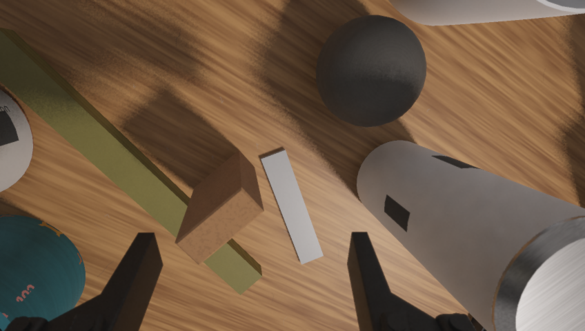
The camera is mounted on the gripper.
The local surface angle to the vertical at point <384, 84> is 80°.
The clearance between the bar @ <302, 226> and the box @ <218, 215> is 0.005 meters.
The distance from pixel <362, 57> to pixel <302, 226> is 0.116 meters.
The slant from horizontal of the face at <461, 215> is 90°.
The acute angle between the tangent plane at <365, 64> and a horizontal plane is 23°.
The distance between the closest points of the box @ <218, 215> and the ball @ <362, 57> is 0.054 meters.
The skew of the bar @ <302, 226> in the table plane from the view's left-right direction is 71°.
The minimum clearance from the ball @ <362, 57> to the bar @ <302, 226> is 0.038 meters.
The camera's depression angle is 73°.
